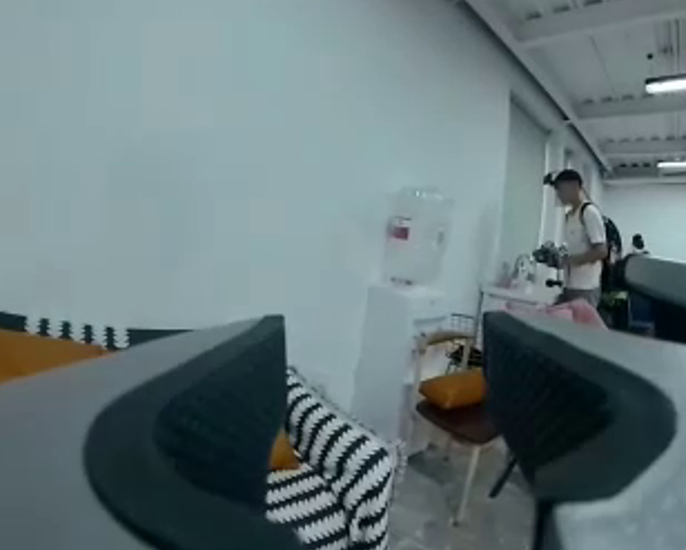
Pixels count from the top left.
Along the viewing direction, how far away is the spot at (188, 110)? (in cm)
~102.0 centimeters.
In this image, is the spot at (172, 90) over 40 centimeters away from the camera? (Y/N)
Y.
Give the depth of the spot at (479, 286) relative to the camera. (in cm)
~245.9 centimeters.
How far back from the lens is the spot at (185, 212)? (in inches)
~43.5 inches.
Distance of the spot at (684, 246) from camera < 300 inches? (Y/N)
Y.
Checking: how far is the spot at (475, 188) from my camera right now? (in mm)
~2232 millimeters.
